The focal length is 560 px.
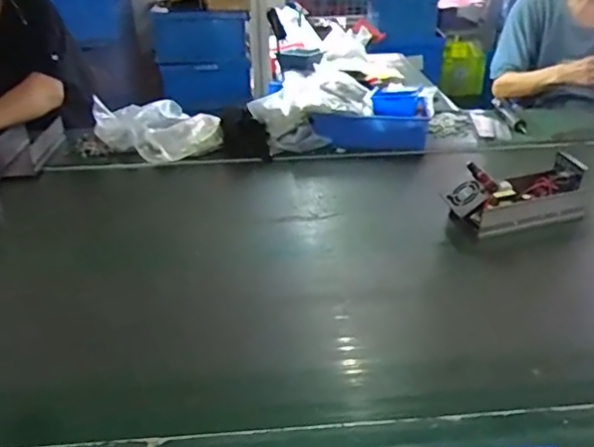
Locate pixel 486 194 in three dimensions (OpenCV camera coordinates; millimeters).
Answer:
(342, -53, 1013)

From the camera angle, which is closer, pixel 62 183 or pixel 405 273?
pixel 405 273

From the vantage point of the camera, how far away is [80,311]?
105.7 centimetres

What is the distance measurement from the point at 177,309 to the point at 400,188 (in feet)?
1.889

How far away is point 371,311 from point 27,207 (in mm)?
912

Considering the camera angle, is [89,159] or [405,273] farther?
[89,159]

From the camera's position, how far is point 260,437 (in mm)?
643

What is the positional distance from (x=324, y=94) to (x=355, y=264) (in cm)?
64.5

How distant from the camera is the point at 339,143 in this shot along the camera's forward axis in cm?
142.3

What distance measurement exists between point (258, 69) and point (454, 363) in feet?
4.204

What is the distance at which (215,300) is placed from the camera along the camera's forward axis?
3.447 ft

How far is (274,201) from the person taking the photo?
3.876ft

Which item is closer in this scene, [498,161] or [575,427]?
[575,427]

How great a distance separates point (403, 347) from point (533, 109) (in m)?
1.343

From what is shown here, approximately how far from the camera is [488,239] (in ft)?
3.496

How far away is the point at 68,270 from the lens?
108.8 cm

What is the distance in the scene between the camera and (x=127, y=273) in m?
1.071

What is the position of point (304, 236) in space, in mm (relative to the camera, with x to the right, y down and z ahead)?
(14, 26, 1086)

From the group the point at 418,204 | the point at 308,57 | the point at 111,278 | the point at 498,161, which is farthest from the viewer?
the point at 308,57

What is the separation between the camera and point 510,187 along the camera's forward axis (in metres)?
1.097

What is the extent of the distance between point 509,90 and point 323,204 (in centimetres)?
100.5

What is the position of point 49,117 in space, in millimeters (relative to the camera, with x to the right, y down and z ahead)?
(-689, -295, 1566)

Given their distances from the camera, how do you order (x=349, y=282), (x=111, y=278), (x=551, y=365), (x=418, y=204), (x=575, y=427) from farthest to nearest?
(x=418, y=204)
(x=111, y=278)
(x=349, y=282)
(x=551, y=365)
(x=575, y=427)
